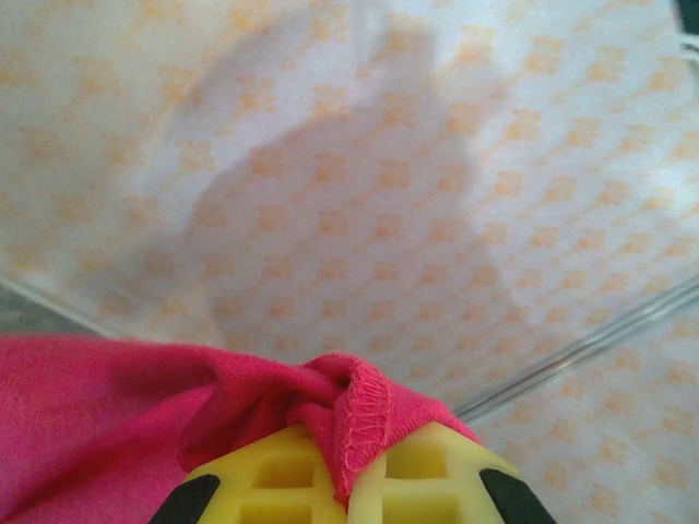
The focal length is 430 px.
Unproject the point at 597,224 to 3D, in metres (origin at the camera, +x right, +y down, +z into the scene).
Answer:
(0.441, -0.067, 0.740)

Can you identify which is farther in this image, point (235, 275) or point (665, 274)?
point (665, 274)

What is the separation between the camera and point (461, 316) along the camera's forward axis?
84.6 centimetres

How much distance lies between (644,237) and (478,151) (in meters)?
0.392

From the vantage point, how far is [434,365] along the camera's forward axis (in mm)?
932

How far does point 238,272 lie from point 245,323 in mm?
120

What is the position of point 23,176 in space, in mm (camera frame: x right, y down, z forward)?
(-427, -116, 567)

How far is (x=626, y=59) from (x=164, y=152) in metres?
0.631

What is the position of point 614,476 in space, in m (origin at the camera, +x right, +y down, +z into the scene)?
(0.502, 0.397, 0.791)

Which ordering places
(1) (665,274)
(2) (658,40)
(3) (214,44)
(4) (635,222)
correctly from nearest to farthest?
(3) (214,44)
(2) (658,40)
(4) (635,222)
(1) (665,274)

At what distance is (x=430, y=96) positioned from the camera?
57.1 cm

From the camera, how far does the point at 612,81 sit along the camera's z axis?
58.5 cm

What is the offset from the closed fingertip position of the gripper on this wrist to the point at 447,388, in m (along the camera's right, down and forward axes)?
(0.238, 0.255, 0.900)

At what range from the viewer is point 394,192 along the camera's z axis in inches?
25.78

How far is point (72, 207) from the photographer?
60.3 cm

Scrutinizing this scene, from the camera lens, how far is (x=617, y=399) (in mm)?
854

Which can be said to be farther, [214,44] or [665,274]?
[665,274]

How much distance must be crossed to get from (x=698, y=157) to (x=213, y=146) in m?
0.746

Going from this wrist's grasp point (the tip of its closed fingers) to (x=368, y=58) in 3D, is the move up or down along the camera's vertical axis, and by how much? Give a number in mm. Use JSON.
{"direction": "up", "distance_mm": 289}

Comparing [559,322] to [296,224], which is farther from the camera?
[559,322]

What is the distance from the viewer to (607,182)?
68.8cm

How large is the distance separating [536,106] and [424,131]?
161 mm

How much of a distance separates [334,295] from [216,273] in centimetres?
20.7

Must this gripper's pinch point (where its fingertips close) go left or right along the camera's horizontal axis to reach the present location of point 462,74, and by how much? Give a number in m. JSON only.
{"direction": "right", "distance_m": 0.153}

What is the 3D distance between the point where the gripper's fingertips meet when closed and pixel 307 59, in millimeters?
517

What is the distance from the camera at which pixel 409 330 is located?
0.853 m

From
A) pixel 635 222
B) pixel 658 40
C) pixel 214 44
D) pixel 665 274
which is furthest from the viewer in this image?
pixel 665 274
